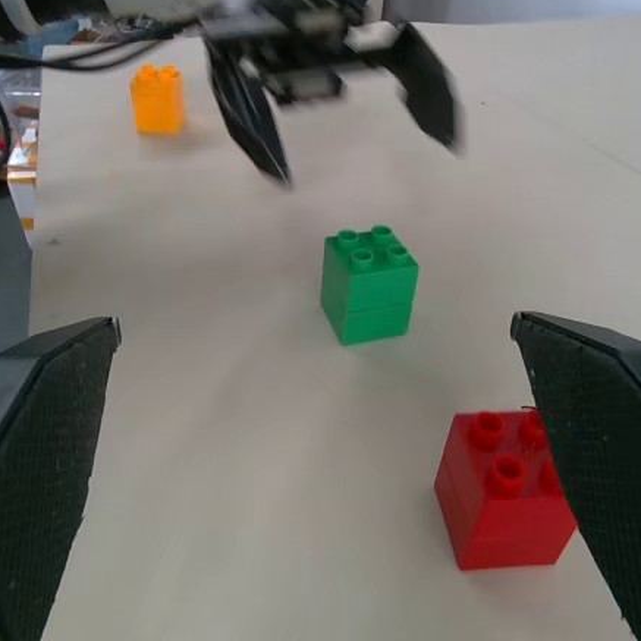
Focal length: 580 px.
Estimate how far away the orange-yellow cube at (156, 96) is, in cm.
38.9
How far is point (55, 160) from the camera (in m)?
0.39
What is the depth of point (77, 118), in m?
0.44
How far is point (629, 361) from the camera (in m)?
0.07
